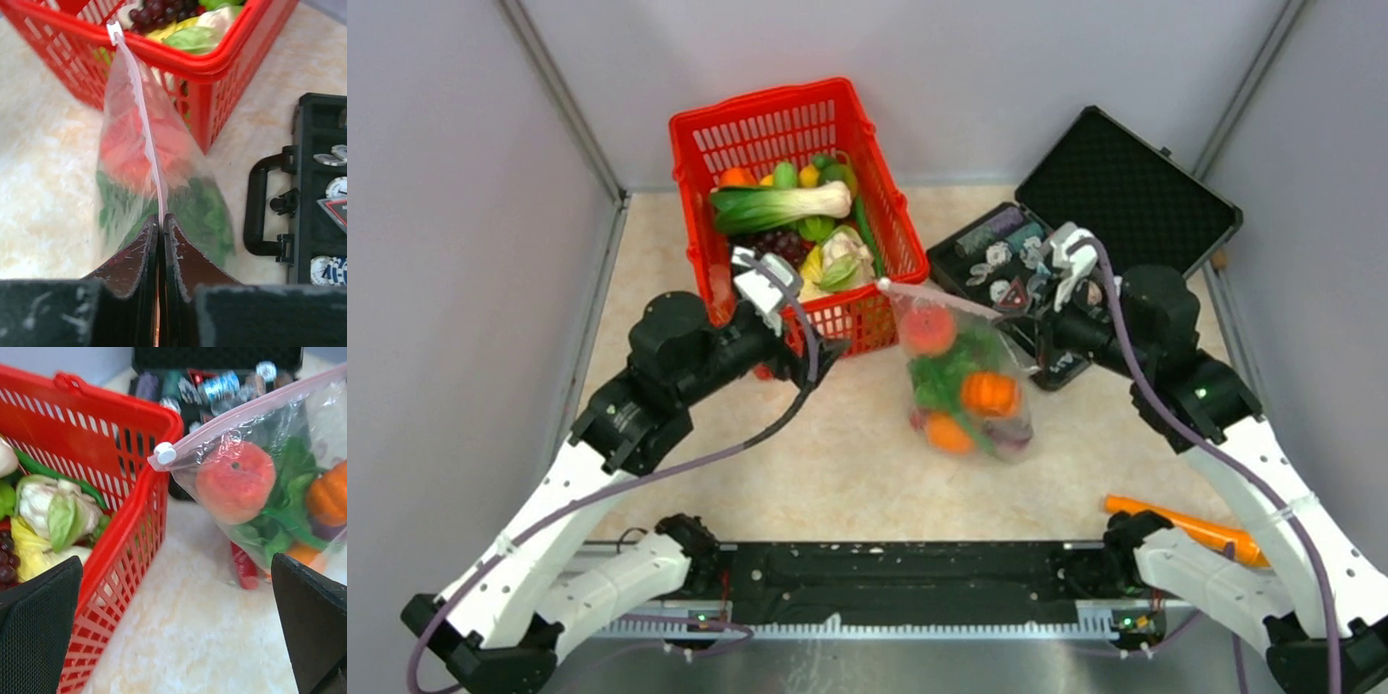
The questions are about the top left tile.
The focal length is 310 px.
Give the straight-line distance between the zip-top bag at (117,184) and the tool tip. A rough figure will do. Reply in plain English. The gap from the gripper tips to the zip-top bag at (117,184) is around 4 in.
